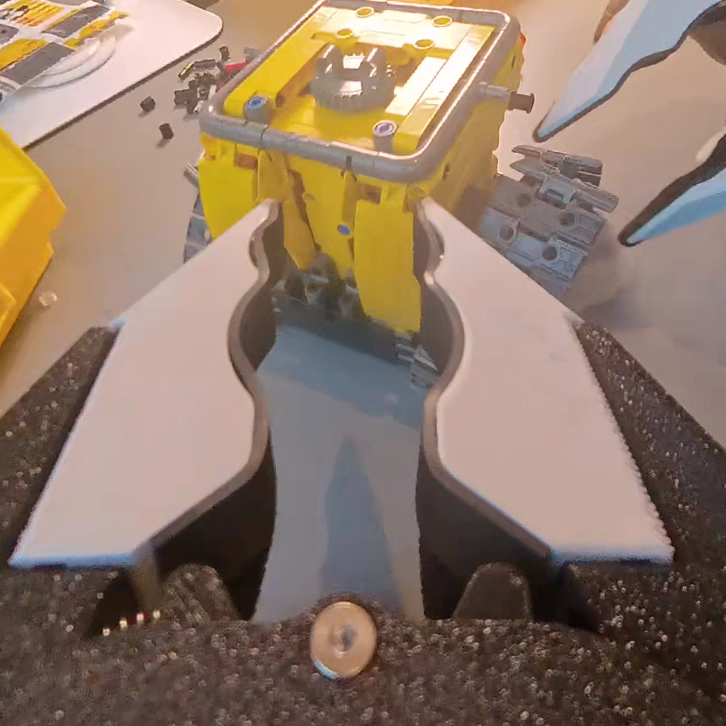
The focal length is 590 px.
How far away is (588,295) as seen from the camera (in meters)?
0.268

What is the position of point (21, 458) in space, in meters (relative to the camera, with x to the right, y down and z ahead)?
(-0.042, 0.011, 0.075)

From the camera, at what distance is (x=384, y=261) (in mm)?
191

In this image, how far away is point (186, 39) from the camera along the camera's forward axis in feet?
1.418

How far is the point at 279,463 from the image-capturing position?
247 millimetres

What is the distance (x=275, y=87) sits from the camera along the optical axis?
0.610 feet

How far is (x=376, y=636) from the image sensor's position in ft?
0.192

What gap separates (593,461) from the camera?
7.6 centimetres

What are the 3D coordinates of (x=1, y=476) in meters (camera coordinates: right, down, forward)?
(-0.044, 0.013, 0.073)

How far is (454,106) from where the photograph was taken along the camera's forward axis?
172 millimetres

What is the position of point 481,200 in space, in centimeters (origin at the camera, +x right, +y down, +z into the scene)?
(4.4, -6.3, 21.2)

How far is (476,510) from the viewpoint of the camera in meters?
0.072
